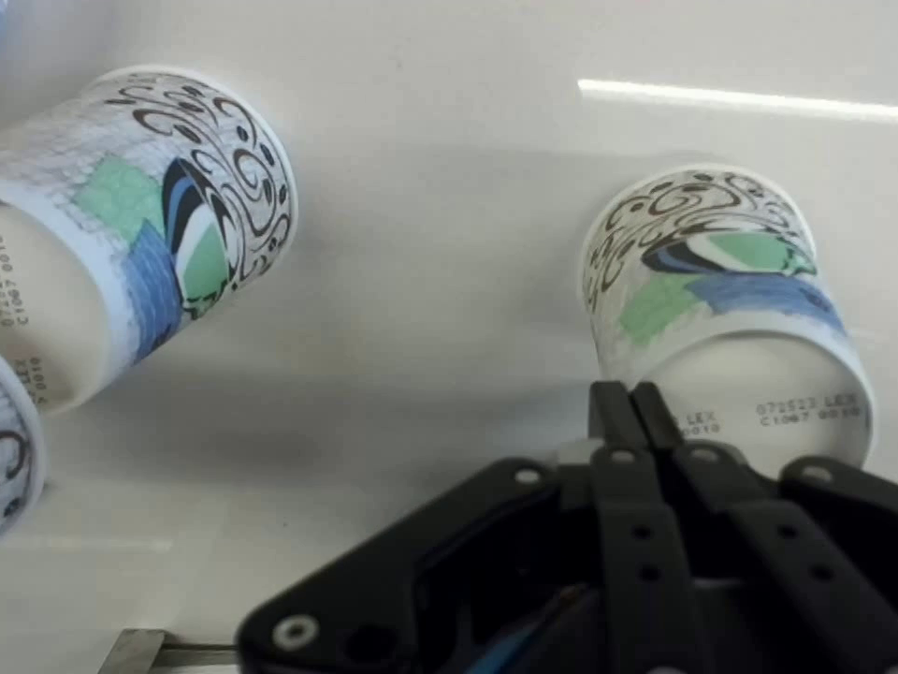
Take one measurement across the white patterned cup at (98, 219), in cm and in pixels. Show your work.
Real size ≈ 6.7 cm
Opposite edges: (29, 119), (177, 331)
Apparent size = √((177 − 29)² + (331 − 119)²) = 259 px
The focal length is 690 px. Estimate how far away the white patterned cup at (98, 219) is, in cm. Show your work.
Distance from the camera = focal length × real size ÷ apparent size = 690 × 6.7 ÷ 259 = 17.8 cm
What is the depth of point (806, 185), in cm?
26.3
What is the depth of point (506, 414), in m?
0.309
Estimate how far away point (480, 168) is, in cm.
25.7
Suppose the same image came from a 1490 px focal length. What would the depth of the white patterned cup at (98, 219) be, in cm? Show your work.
Distance from the camera = focal length × real size ÷ apparent size = 1490 × 6.7 ÷ 259 = 38.5 cm
